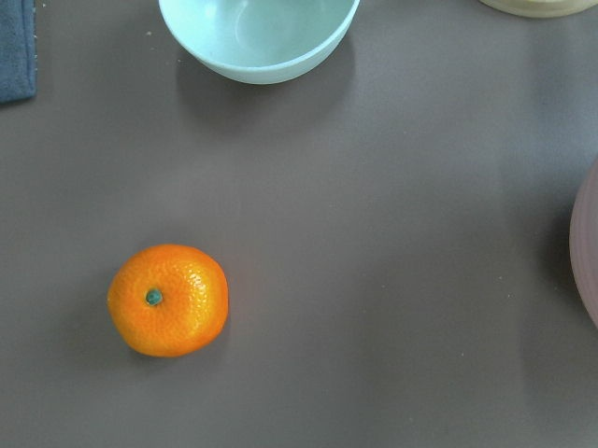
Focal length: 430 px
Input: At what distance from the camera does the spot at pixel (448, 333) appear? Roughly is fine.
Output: 11 in
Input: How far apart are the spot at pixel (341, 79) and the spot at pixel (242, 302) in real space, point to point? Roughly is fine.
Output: 7 in
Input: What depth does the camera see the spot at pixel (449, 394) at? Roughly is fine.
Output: 11 in
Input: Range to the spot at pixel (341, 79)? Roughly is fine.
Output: 13 in
